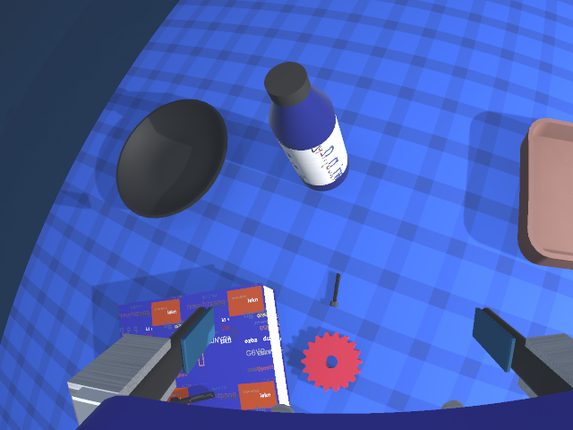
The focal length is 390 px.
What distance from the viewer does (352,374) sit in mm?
306

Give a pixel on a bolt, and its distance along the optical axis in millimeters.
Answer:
[336,290], 337 millimeters

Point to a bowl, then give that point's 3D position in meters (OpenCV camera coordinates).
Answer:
(172,159), at (-0.132, -0.064, 0.436)

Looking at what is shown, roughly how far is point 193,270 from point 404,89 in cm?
29.0

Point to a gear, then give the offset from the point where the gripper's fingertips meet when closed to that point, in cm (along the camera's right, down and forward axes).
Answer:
(321, 367), offset (0.5, 8.6, 16.5)

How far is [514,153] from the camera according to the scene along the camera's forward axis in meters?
0.334

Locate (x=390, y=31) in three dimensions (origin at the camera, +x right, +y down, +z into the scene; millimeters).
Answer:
(121, -219, 419)

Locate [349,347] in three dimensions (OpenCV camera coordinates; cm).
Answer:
(5.2, 11.2, 31.4)

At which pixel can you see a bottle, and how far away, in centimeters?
(306, 127), 27.6 centimeters

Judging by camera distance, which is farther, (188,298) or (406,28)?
(406,28)

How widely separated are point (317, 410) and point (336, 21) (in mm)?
435

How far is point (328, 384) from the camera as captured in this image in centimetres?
30.9

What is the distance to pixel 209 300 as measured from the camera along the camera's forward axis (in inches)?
13.25

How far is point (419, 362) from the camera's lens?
30.2 cm

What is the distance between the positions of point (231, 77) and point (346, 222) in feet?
0.776

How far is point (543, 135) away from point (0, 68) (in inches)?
113.34

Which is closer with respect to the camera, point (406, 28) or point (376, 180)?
point (376, 180)

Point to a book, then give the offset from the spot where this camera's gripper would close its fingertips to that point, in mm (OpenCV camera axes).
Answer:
(235, 348), offset (-68, 69, 167)

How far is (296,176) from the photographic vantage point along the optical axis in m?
0.389

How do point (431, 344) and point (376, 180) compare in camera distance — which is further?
point (376, 180)

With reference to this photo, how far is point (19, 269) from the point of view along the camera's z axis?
4.416 ft

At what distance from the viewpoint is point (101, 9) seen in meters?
1.789
